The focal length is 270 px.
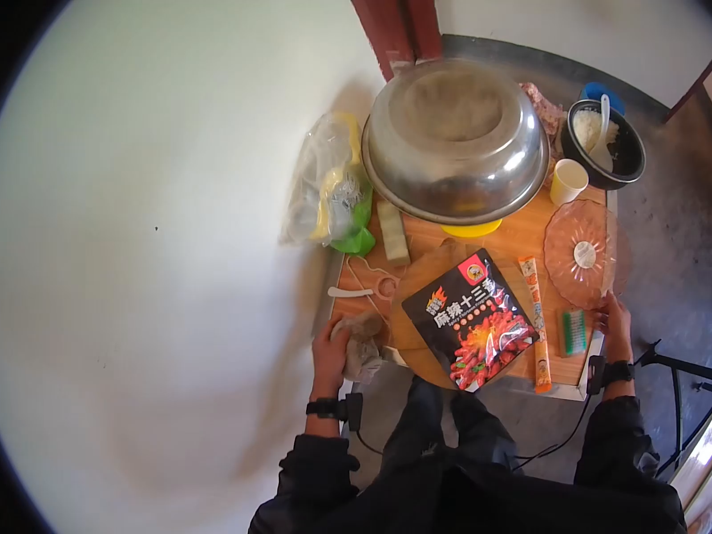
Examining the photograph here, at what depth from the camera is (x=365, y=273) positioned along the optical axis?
60.3cm

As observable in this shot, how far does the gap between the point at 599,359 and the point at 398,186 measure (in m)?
0.480

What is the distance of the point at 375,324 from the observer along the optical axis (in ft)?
1.775

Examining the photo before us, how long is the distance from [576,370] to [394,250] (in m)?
0.492

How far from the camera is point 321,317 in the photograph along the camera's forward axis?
658 millimetres

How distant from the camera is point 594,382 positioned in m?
0.306

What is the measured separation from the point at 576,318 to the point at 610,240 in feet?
0.710

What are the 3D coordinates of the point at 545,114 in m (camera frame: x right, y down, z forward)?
(0.397, -0.340, 0.418)

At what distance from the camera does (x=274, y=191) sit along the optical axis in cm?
42.6

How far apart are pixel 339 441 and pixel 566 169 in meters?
0.647

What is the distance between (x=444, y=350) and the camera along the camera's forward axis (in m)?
0.329

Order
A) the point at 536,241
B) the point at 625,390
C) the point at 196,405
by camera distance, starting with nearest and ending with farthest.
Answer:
the point at 625,390 → the point at 196,405 → the point at 536,241

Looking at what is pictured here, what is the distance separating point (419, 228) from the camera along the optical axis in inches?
22.85

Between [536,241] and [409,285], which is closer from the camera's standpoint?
[409,285]

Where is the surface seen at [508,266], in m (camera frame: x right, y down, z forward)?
(0.216, -0.003, 0.345)

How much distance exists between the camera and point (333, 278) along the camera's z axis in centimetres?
65.0

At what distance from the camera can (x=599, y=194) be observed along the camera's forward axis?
1.432 feet

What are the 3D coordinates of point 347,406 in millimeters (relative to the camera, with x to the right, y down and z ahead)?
(-20, 235, 423)

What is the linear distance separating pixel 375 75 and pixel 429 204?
0.454 m

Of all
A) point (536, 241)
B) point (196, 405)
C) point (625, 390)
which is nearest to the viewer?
point (625, 390)

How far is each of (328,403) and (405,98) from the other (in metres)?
0.510

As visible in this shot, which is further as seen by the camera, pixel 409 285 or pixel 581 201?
pixel 581 201

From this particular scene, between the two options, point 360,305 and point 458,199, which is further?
point 360,305
